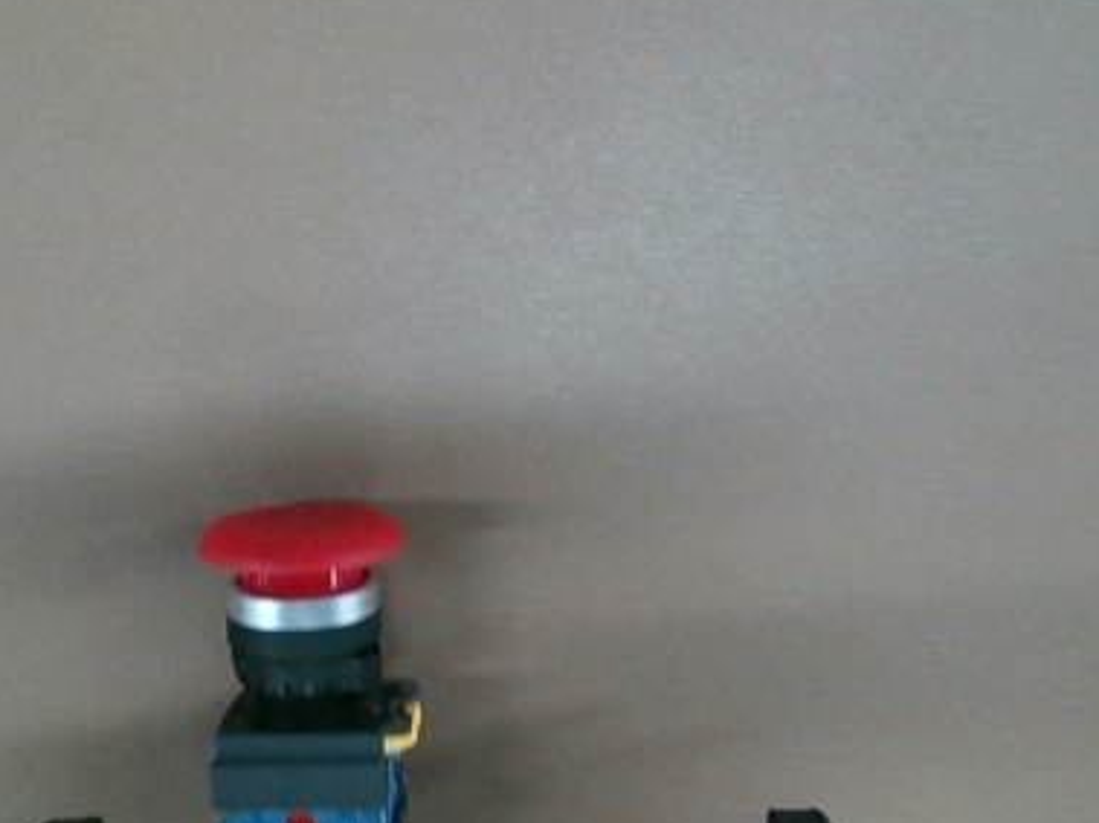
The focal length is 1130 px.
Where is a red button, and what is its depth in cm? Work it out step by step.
Location: (314, 546)
Endpoints: (208, 560), (404, 539)
Apparent span = √((404 - 208)² + (560 - 539)²) = 197 px
Real span ≈ 3.7 cm
Distance from the camera = focal length · real span / apparent span = 1130 · 3.7 / 197 = 21.2 cm
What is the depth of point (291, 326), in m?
0.23
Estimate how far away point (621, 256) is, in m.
0.23
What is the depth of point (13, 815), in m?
0.24
